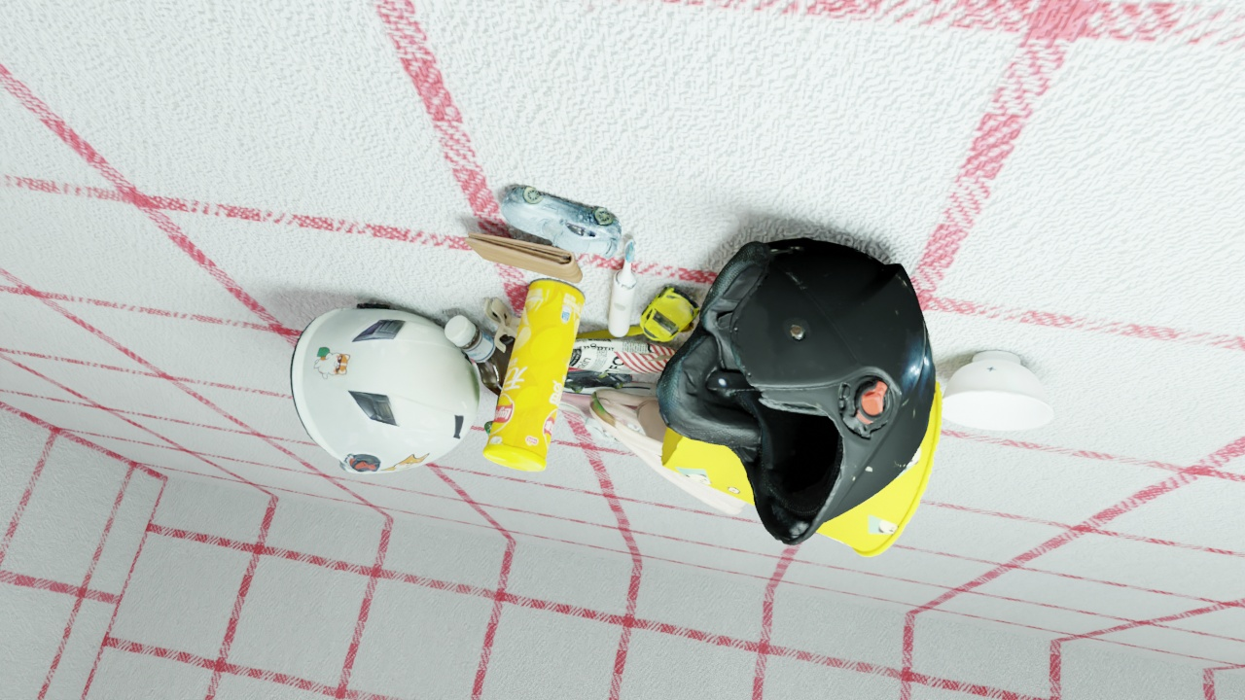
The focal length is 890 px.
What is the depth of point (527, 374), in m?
0.984
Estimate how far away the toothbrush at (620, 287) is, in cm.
98.5
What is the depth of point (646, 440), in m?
1.135
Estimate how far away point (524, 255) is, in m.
0.932
